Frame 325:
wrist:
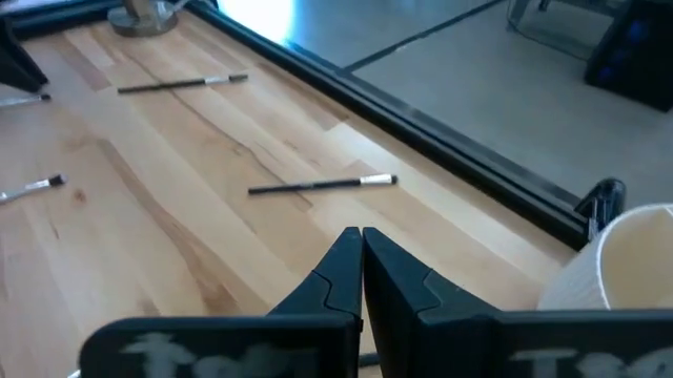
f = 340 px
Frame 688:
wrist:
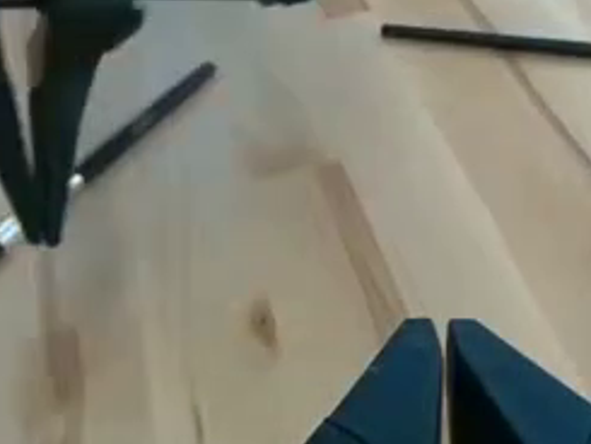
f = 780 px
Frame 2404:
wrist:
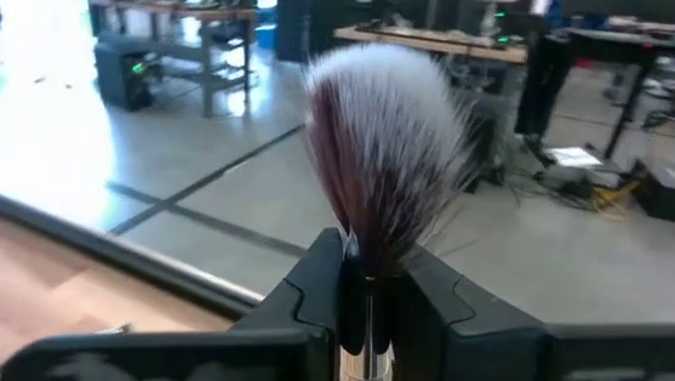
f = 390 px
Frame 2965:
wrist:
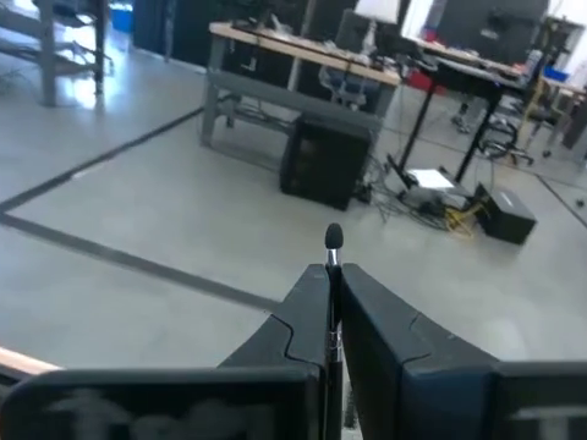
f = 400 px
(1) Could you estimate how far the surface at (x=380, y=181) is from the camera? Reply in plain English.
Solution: About 307.1 centimetres from the camera.
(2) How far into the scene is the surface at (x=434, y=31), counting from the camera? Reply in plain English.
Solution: Estimated at 263.4 centimetres.
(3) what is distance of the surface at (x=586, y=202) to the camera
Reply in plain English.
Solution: Around 389.0 centimetres.
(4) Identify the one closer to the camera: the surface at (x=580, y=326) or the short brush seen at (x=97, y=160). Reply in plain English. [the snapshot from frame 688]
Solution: The nearer one is the surface at (x=580, y=326).
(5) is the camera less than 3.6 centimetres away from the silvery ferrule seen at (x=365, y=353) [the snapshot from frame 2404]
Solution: nope
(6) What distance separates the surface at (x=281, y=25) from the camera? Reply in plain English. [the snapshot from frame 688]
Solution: Maybe 38.8 centimetres.
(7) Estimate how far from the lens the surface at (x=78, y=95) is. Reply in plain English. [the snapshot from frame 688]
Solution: 25.2 centimetres or so.
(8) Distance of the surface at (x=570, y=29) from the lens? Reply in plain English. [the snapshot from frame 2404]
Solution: It's roughly 260.5 centimetres from the lens.
